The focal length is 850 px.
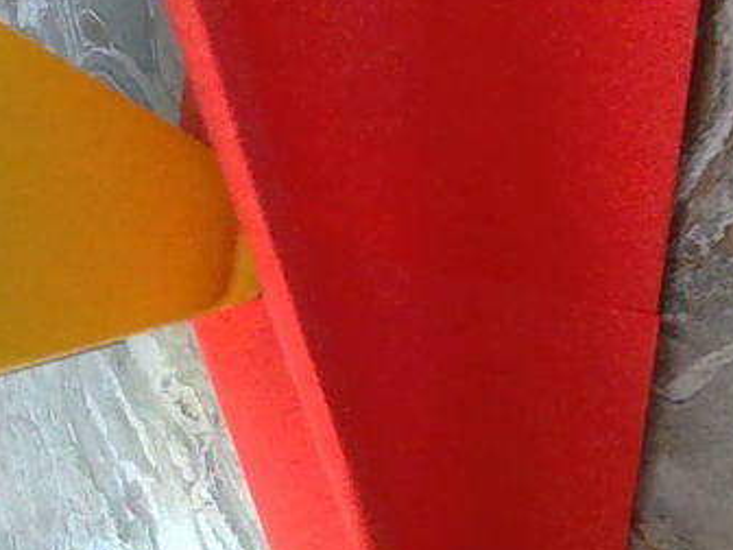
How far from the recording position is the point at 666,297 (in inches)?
3.11

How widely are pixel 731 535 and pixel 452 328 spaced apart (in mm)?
35

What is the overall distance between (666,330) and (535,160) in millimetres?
22

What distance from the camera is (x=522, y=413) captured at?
87 mm

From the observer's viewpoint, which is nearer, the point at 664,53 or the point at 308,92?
the point at 664,53

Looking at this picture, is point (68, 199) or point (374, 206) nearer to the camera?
point (68, 199)

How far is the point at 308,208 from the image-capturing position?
0.10m

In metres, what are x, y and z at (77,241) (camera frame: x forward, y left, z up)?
(0.072, 0.024, 0.003)

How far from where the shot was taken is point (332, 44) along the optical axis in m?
0.10

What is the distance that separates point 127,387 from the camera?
0.16 metres

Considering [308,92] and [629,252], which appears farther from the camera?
[308,92]

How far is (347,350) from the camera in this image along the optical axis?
0.316 ft

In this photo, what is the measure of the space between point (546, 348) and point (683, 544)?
0.02 meters

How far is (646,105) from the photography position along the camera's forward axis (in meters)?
0.08

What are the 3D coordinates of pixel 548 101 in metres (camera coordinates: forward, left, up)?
(0.086, -0.018, 0.017)

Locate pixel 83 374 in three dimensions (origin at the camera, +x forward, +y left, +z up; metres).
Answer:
(0.177, 0.058, -0.021)

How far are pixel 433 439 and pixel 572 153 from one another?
3.4 cm

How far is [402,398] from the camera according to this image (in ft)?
0.31

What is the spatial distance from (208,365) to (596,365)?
0.230 feet

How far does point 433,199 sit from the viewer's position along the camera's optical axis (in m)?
0.09
